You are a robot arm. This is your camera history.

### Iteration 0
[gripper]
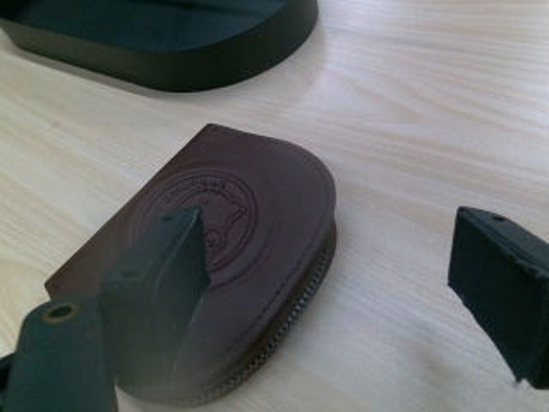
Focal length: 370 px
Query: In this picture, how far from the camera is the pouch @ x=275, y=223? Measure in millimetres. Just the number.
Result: 138

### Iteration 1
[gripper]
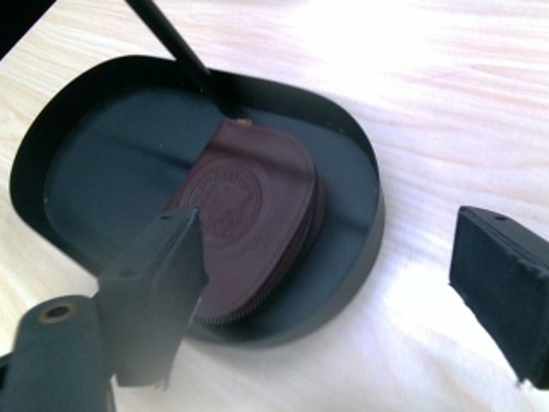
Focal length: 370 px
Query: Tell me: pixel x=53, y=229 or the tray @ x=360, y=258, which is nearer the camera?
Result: tray @ x=360, y=258
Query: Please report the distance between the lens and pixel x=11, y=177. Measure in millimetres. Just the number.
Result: 292
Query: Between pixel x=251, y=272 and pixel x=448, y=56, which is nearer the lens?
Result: pixel x=251, y=272
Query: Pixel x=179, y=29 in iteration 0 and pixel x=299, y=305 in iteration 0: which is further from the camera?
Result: pixel x=179, y=29 in iteration 0
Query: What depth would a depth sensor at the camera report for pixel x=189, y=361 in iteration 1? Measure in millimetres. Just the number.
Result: 207
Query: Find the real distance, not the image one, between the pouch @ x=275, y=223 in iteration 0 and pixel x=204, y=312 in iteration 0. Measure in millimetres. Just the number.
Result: 39
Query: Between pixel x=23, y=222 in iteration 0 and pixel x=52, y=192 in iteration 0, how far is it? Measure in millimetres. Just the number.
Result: 20
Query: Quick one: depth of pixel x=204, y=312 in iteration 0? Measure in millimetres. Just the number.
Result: 125
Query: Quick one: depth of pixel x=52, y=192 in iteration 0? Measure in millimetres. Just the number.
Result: 209
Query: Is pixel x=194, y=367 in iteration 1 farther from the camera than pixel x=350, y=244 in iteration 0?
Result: Yes
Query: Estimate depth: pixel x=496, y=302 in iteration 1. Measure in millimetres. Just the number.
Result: 81
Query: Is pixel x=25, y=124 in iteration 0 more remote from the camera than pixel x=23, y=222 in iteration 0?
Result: Yes
